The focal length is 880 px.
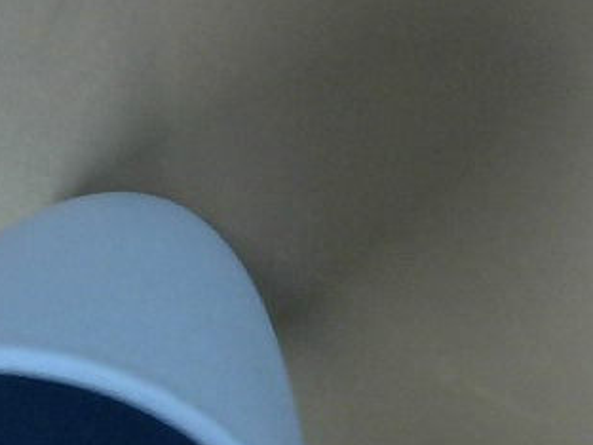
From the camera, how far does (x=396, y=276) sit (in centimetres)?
20.1

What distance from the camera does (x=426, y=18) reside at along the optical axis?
18.3 cm

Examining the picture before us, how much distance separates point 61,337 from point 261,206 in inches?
4.11

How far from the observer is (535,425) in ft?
0.704

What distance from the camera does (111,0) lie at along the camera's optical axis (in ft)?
0.588

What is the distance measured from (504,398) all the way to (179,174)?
0.093 meters

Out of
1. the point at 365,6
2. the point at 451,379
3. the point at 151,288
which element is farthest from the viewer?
the point at 451,379

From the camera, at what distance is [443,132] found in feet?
0.627

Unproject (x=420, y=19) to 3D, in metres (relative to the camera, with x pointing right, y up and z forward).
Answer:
(0.025, 0.042, 0.183)

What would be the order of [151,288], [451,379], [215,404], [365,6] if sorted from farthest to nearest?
[451,379], [365,6], [151,288], [215,404]

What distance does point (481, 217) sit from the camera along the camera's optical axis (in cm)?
19.7

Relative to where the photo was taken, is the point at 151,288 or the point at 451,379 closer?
the point at 151,288

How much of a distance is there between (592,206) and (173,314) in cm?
11.7

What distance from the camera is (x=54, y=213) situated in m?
0.167

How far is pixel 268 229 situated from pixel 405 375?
0.048 metres

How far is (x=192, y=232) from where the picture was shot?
0.567 ft

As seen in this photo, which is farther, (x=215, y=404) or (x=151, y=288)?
(x=151, y=288)

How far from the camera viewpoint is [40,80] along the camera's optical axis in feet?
0.603

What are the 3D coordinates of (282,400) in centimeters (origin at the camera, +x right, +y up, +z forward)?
(-0.2, -2.6, 13.0)

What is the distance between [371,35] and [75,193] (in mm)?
72

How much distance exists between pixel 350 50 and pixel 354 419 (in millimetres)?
87

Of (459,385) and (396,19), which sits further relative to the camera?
(459,385)

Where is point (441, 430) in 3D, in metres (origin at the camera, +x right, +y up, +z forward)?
(0.034, -0.050, 0.214)
